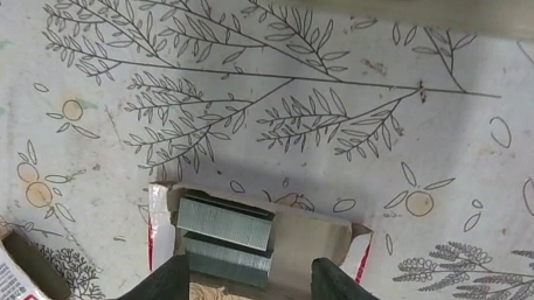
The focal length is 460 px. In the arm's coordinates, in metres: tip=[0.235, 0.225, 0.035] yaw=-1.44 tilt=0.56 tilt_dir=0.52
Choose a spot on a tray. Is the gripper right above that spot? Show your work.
Tray: at (312, 241)
Spot straight below the gripper: (264, 243)
Error right in the picture ~ 0.017 m
Error up in the picture ~ 0.000 m
Picture right, in the arm's axes = (cos(yaw), sin(yaw)) = (cos(-1.44), sin(-1.44)) = (0.130, -0.991)
Picture up, in the arm's axes = (-sin(yaw), cos(yaw)) = (0.991, 0.130)
Move = error right * picture right + error up * picture up = 0.017 * (0.130, -0.991) + 0.000 * (0.991, 0.130) = (0.002, -0.017) m
Target = tip + move = (0.235, 0.225) + (0.002, -0.017) = (0.237, 0.208) m
Length of the move = sqrt(0.002**2 + (-0.017)**2) = 0.017 m
Lined up (within 0.02 m)? 0.017 < 0.02, so yes
